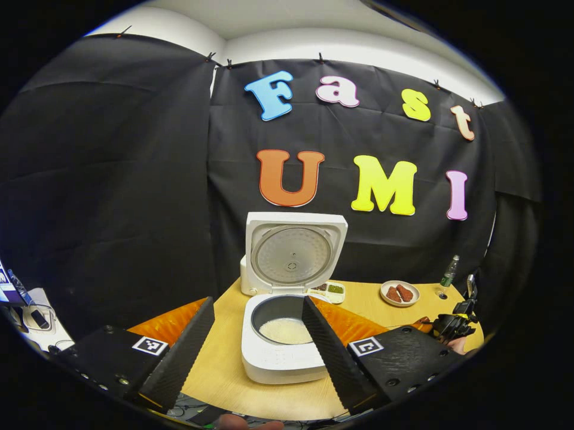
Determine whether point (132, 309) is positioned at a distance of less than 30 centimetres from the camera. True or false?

False

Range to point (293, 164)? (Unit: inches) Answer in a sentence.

The depth of point (293, 164) is 34.2 inches.

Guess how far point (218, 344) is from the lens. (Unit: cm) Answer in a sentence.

The estimated depth of point (218, 344) from the camera is 37.9 centimetres.

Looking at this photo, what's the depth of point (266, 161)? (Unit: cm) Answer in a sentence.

Point (266, 161) is at a depth of 87.7 centimetres.

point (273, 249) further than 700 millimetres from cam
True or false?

False

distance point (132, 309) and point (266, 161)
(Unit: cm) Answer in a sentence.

The actual distance between point (132, 309) and point (266, 161) is close to 100.4 centimetres.

